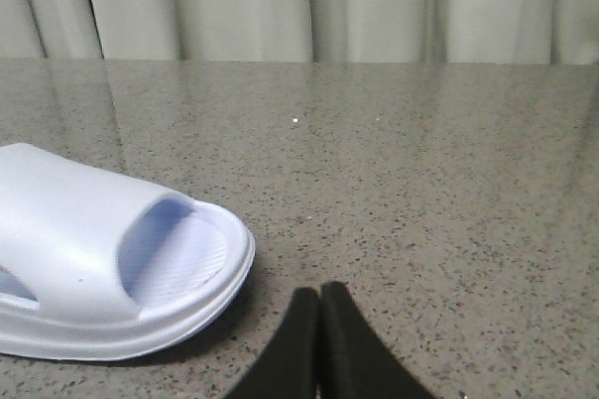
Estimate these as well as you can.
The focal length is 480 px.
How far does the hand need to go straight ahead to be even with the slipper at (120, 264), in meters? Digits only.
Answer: 0.075
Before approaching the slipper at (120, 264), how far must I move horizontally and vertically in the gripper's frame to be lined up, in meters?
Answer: left 0.080, down 0.026
